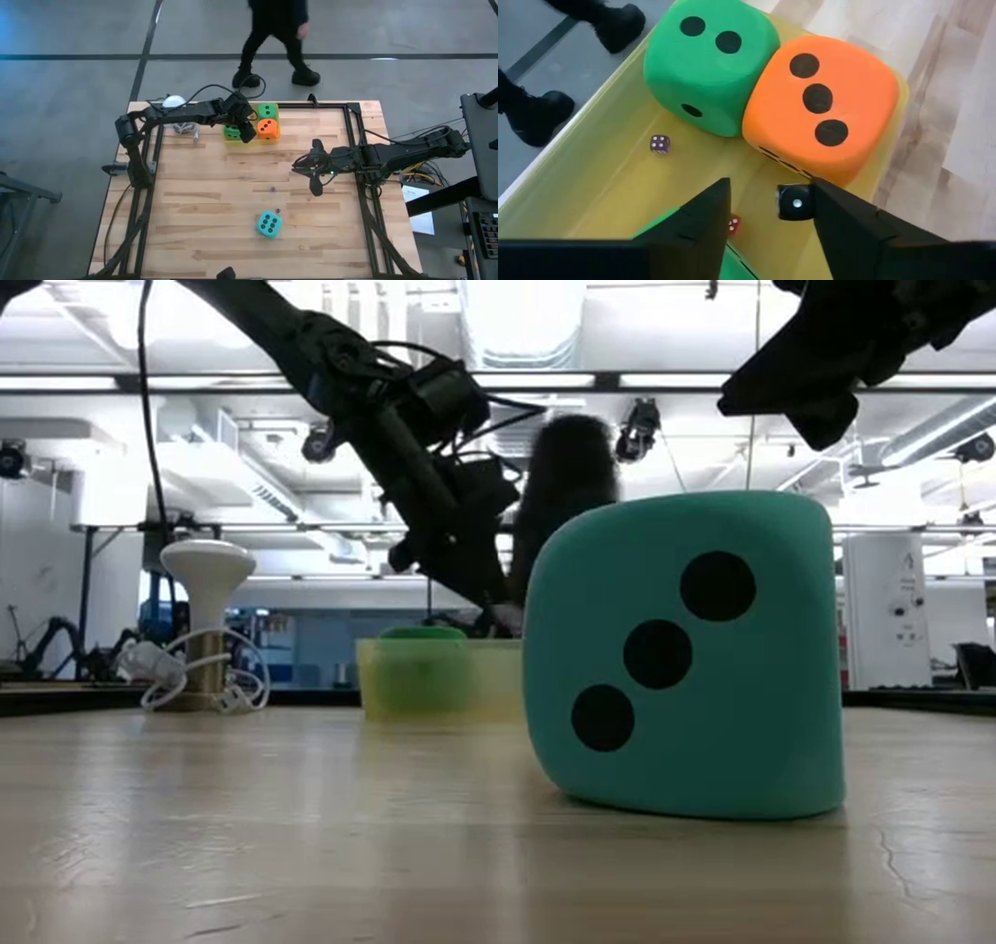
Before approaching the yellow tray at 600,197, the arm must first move 136 mm to the left and 61 mm down.
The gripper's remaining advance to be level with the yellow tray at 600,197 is 86 mm.
